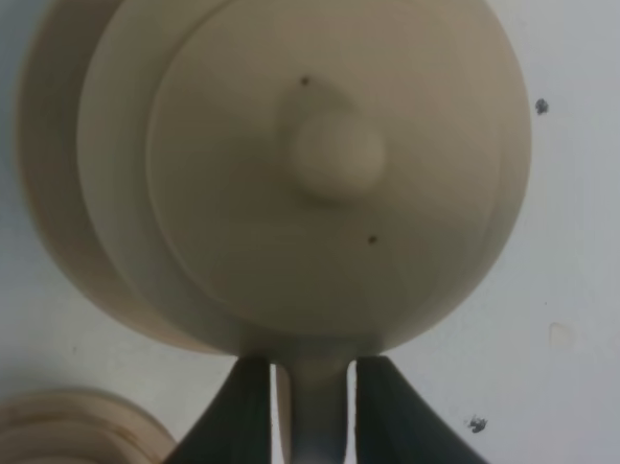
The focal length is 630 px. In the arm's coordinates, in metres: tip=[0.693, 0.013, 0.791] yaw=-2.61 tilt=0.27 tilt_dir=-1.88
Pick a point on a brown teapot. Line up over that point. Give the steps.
Brown teapot: at (335, 152)
Spot straight below the gripper: (272, 284)
Gap right in the image ≈ 0.001 m
Gap up in the image ≈ 0.043 m
Image right, in the arm's axes = (cos(yaw), sin(yaw)) = (cos(-2.61), sin(-2.61)) = (-0.862, -0.507)
Image up, in the arm's axes = (-sin(yaw), cos(yaw)) = (0.507, -0.862)
Move = gap right × image right + gap up × image up = 0.001 × (-0.862, -0.507) + 0.043 × (0.507, -0.862) = (0.021, -0.038) m
Target = tip + move = (0.693, 0.013) + (0.021, -0.038) = (0.714, -0.025) m
Distance to move = √(0.021² + (-0.038)²) = 0.043 m
Lined up before moving (within 0.02 m)? 0.043 ≥ 0.02, so no
